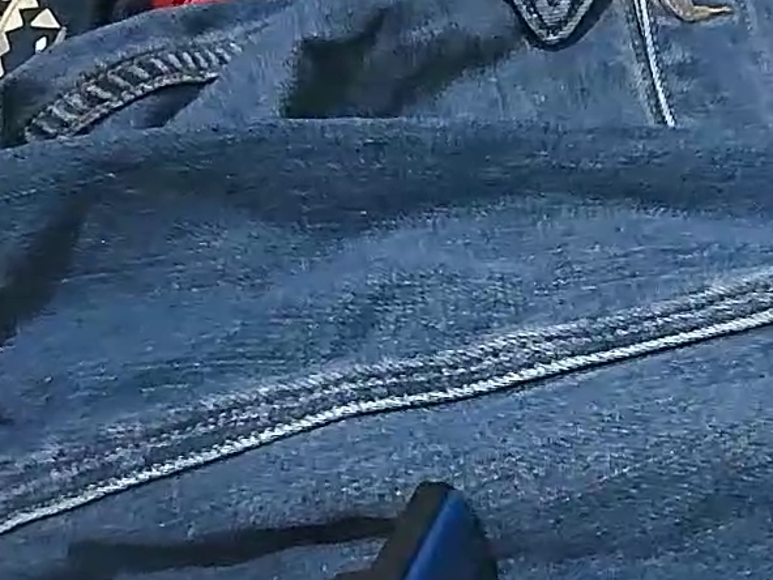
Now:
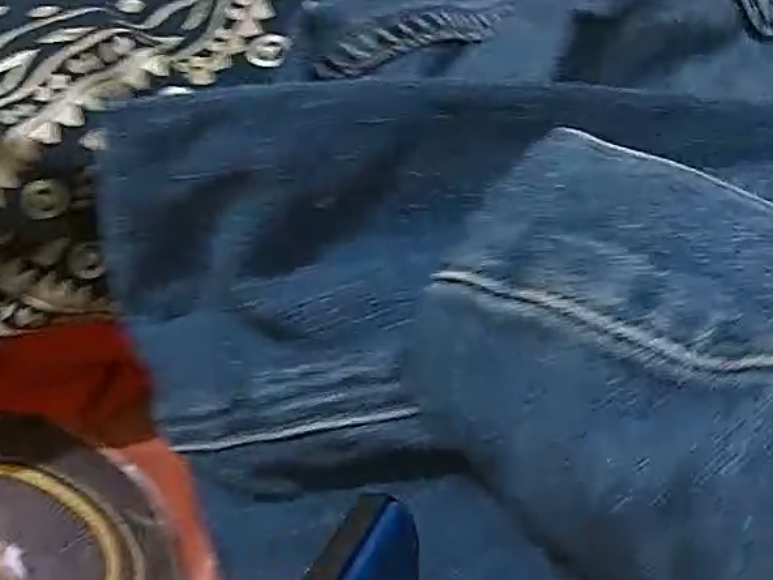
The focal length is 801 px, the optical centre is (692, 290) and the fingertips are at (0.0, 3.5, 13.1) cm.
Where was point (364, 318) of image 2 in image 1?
[56, 397]
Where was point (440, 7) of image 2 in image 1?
[164, 49]
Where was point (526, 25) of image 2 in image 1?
[257, 58]
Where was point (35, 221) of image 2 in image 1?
out of view
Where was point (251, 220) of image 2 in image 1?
out of view
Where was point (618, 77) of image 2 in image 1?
[366, 106]
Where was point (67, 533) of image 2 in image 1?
out of view
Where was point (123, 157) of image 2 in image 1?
out of view
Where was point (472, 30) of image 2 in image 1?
[206, 69]
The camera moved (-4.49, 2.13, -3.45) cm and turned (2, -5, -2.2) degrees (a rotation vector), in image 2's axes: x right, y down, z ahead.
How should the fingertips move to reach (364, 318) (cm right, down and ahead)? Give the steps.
In image 1: (56, 397)
Lens distortion: too large to triangulate
Depth by eye ≈ 16.6 cm
Right of the camera ≈ -7.2 cm
Down from the camera ≈ 0.6 cm
Offset = (right, down, depth) - fingertips = (-7.2, 0.6, 16.6) - (0.0, 3.5, 13.1) = (-7.2, -2.9, 3.5) cm
Between the fingers? no
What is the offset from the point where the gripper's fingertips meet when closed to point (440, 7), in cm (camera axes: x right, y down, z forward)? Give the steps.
In image 1: (164, 49)
Lens distortion: too large to triangulate
Depth by eye ≈ 21.0 cm
Right of the camera ≈ -7.2 cm
Down from the camera ≈ -8.1 cm
Offset = (right, down, depth) - fingertips = (-7.2, -8.1, 21.0) - (0.0, 3.5, 13.1) = (-7.2, -11.6, 7.9) cm
Between the fingers? no
